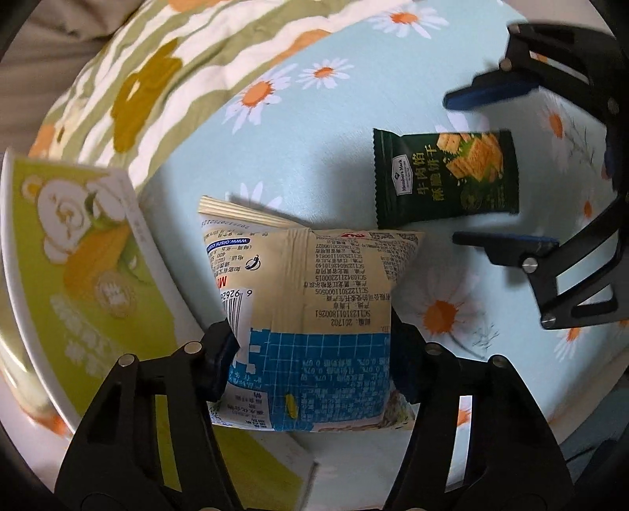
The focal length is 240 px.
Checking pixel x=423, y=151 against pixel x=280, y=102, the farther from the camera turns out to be pixel x=280, y=102.
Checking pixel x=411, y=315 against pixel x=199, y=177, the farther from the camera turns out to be pixel x=199, y=177.
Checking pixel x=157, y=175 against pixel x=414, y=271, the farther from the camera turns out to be pixel x=157, y=175.
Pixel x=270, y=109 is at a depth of 5 inches.
